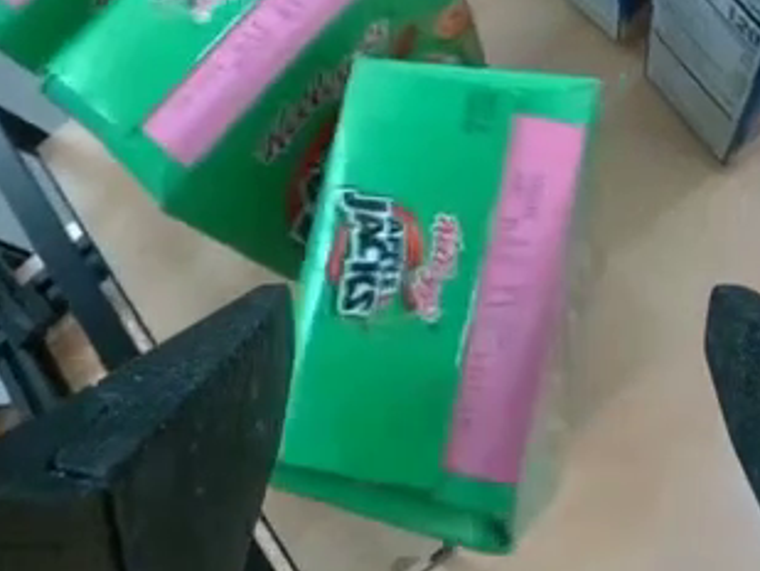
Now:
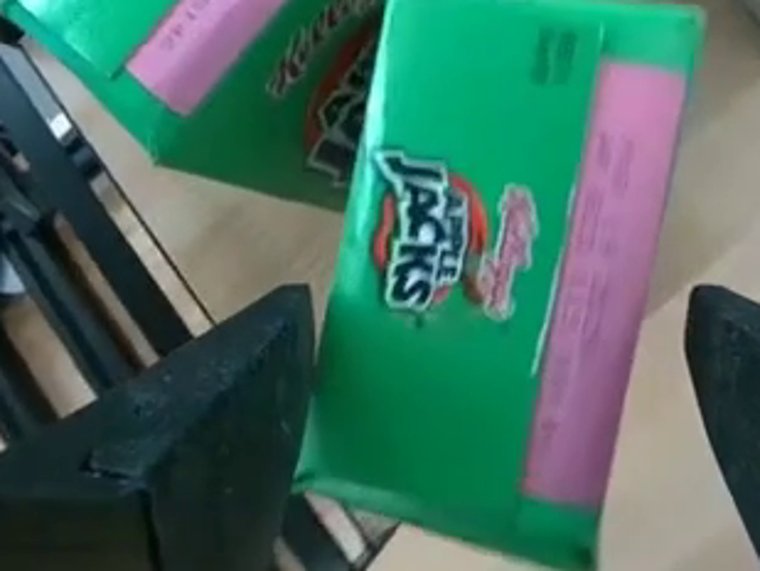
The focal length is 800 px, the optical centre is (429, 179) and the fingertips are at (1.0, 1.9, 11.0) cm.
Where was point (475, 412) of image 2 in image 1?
[407, 400]
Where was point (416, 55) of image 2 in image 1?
[370, 111]
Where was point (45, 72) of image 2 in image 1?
[61, 180]
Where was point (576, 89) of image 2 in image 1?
[496, 137]
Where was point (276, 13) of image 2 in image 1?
[268, 86]
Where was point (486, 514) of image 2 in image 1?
[410, 490]
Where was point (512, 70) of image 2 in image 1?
[445, 122]
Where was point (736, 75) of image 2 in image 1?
[683, 180]
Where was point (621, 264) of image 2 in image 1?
[532, 273]
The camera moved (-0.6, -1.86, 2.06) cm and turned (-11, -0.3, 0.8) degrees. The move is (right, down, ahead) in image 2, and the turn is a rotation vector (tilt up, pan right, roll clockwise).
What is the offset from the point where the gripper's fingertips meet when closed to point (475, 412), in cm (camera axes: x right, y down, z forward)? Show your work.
Same point in image 1: (407, 400)
Lens distortion: small
With the camera's turn undone = (407, 400) rotated by (11, 0.3, -0.8) degrees = (414, 241)
Disparity in y = 241 − 412 = -171 px
Pixels from centre = 241 − 179 = 62 px
Depth = (focal length × move down − pixels from centre × move ahead) / disparity = (800 × (-1.86) − 62 × 2.06) / (-171) = (-1488 − 127.72) / (-171) = -1615.72 / (-171) = 9.4 cm
Right of the camera = (x − centre x) × depth / focal length = (475 − 429) × 9.4 / 800 = 0.5 cm
Down from the camera = (y − centre y) × depth / focal length = (412 − 179) × 9.4 / 800 = 2.7 cm
Offset = (right, down, depth) − fingertips = (0.5, 2.7, 9.4) − (1.0, 1.9, 11.0) = (-0.5, 0.8, -1.6) cm
Between the fingers? yes
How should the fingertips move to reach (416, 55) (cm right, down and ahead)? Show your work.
Same point in image 1: (370, 111)
Lens distortion: small
With the camera's turn undone = (370, 111) rotated by (11, 0.3, -0.8) degrees = (370, -47)
Disparity in y = -47 − 55 = -102 px
Pixels from centre = -47 − 179 = -226 px
Depth = (focal length × move down − pixels from centre × move ahead) / disparity = (800 × (-1.86) − (-226) × 2.06) / (-102) = (-1488 − (-465.56)) / (-102) = -1022.44 / (-102) = 10.0 cm
Right of the camera = (x − centre x) × depth / focal length = (416 − 429) × 10.0 / 800 = -0.2 cm
Down from the camera = (y − centre y) × depth / focal length = (55 − 179) × 10.0 / 800 = -1.6 cm
Offset = (right, down, depth) − fingertips = (-0.2, -1.6, 10.0) − (1.0, 1.9, 11.0) = (-1.2, -3.5, -1.0) cm
Between the fingers? no
